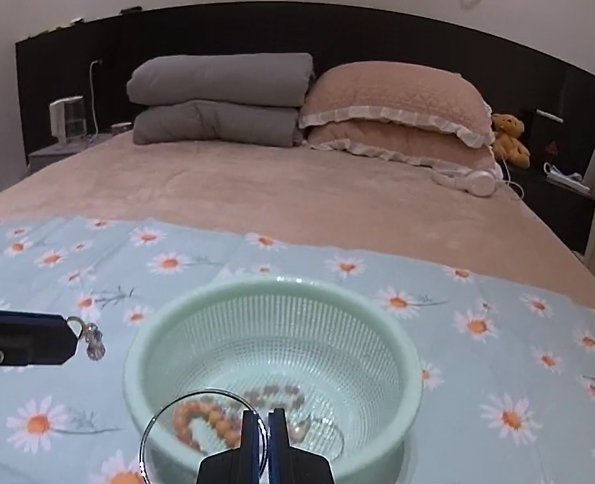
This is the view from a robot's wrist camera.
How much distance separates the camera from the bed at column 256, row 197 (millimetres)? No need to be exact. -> About 800 millimetres
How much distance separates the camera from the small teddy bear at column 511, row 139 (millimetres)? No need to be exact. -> About 1474 millimetres
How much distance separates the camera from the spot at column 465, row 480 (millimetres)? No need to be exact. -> About 249 millimetres
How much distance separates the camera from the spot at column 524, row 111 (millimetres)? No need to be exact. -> About 1498 millimetres
